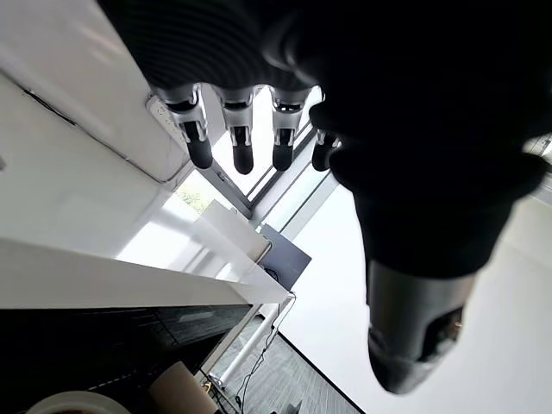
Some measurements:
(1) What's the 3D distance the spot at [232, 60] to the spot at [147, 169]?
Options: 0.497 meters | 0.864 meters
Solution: 0.864 meters
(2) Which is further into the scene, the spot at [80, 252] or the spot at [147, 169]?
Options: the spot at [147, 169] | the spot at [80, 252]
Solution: the spot at [147, 169]
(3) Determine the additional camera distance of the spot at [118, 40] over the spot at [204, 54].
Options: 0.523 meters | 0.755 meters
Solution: 0.523 meters
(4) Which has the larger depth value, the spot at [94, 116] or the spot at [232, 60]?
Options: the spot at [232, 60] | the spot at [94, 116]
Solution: the spot at [94, 116]
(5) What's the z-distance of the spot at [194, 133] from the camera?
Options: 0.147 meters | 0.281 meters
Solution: 0.147 meters
